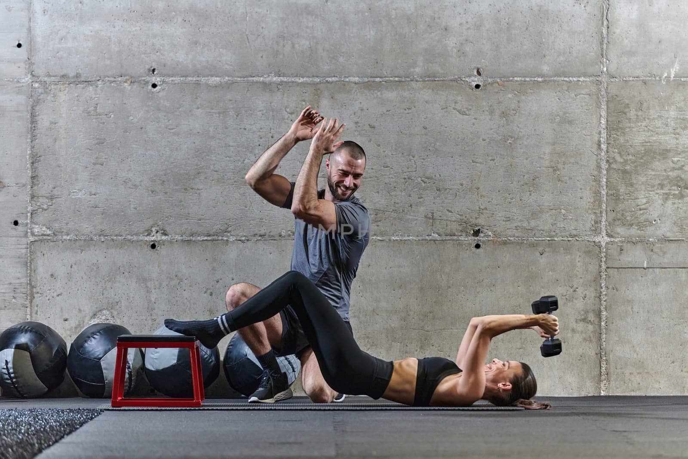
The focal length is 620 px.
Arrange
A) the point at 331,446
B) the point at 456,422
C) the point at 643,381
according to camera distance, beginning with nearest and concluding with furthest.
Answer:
the point at 331,446 < the point at 456,422 < the point at 643,381

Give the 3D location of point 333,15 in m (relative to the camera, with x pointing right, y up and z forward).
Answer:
(-0.07, 1.42, 4.14)

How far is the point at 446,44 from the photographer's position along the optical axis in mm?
4141

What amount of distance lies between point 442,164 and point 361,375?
172 cm

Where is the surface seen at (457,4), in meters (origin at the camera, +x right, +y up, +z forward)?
(0.76, 1.50, 4.16)

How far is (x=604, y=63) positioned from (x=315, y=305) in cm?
264

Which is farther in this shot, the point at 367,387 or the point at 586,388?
the point at 586,388

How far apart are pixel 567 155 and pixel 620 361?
138 centimetres

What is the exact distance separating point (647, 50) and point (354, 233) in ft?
7.82

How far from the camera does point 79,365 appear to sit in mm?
3479

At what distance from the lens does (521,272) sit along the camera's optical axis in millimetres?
4062

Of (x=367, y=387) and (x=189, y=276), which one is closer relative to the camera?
(x=367, y=387)

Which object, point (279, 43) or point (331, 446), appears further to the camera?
point (279, 43)

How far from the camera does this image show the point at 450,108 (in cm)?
412

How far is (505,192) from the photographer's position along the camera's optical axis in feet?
13.5

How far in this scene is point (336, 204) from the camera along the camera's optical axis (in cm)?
350

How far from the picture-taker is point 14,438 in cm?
214

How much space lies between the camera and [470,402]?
3.03 m

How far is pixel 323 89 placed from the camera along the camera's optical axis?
4.11m

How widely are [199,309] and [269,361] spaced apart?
2.88 ft

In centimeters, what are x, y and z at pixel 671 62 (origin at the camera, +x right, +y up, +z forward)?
(219, 111, 414)

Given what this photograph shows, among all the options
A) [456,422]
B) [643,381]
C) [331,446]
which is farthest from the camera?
[643,381]

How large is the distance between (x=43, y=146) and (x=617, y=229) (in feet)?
12.6
